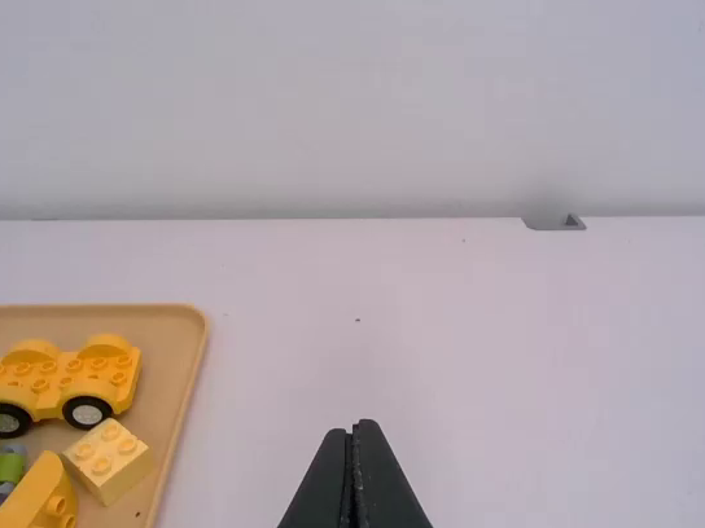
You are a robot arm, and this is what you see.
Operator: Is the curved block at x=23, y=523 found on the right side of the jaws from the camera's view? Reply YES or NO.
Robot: NO
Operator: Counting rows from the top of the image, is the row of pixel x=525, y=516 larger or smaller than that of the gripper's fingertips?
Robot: larger
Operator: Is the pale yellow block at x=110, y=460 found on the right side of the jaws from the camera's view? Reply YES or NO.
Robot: NO
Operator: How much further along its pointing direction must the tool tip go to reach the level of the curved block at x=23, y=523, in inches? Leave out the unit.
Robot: 3.6
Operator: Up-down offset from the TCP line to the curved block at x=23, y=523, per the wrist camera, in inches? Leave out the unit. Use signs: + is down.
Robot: 5.5
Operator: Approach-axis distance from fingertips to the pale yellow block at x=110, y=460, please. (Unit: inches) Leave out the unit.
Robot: 5.2
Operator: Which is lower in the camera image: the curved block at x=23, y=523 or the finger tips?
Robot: the curved block at x=23, y=523
